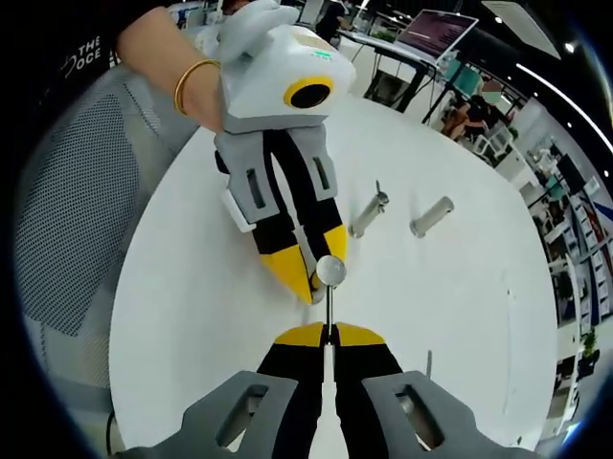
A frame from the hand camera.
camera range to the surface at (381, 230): 23 cm
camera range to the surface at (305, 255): 19 cm
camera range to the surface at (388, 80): 175 cm
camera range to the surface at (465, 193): 35 cm
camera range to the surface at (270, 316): 16 cm
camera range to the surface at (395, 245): 23 cm
